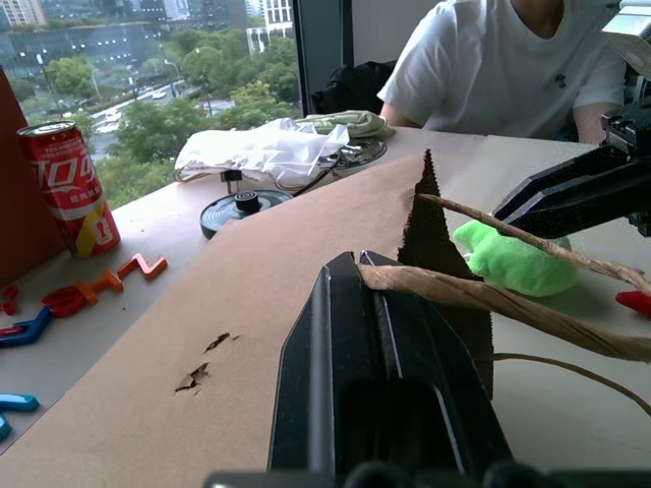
**Question:** How far is the lime-green plush at pixel (509,259) beyond the surface at (242,300) as seen from the camera? Roughly is fine.
**Answer:** Along the optical axis, the lime-green plush at pixel (509,259) is offset behind the surface at (242,300) by 16 cm.

**Question:** is the surface at (108,306) more distant from the lens than the surface at (305,157)
Answer yes or no.
**Answer:** no

**Question:** How far away from the viewer does the surface at (362,165) sit? Roughly is fine.
**Answer:** Looking through the camera, the surface at (362,165) is about 62 cm away.

**Question:** What depth does the camera see the surface at (572,208) at? Roughly is fine.
**Answer:** The z-distance from the camera to the surface at (572,208) is 19 cm.

**Question:** which one closer to camera, the surface at (150,395) or the surface at (380,124)?
**Answer:** When the surface at (150,395) and the surface at (380,124) are compared by distance to the camera, the closer is the surface at (150,395).

